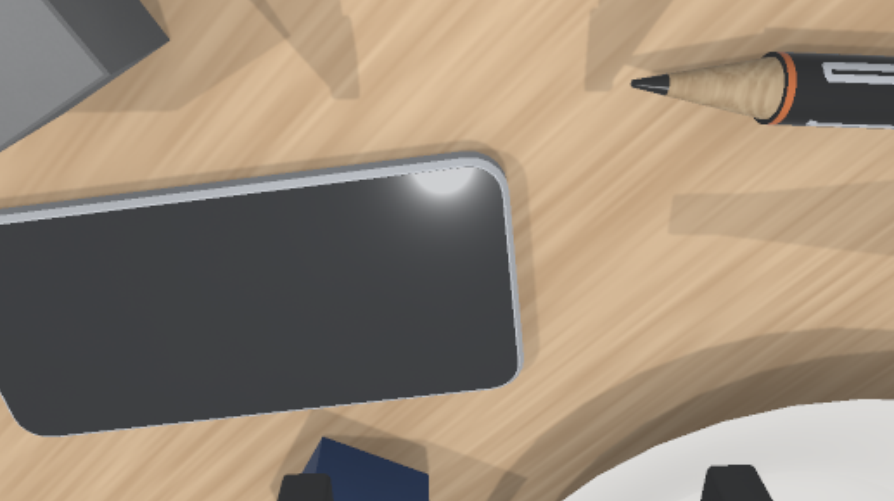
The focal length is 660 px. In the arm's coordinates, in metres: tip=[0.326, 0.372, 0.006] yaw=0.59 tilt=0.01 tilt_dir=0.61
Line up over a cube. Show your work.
Cube: at (11, 21)
Going straight down, the gripper lands at: (476, 223)
Error right in the picture ≈ -0.092 m
Error up in the picture ≈ 0.060 m
Picture right, in the arm's axes = (cos(yaw), sin(yaw)) = (cos(0.59), sin(0.59)) = (0.831, 0.556)
Picture up, in the arm's axes = (-sin(yaw), cos(yaw)) = (-0.556, 0.831)
Move = error right · picture right + error up · picture up = -0.092 · (0.831, 0.556) + 0.060 · (-0.556, 0.831) = (-0.110, -0.001) m
New position = tip + move = (0.326, 0.372) + (-0.110, -0.001) = (0.216, 0.371) m
Length of the move = √((-0.110)² + (-0.001)²) = 0.110 m
Lined up already (within 0.02 m)? 0.110 ≥ 0.02, so no
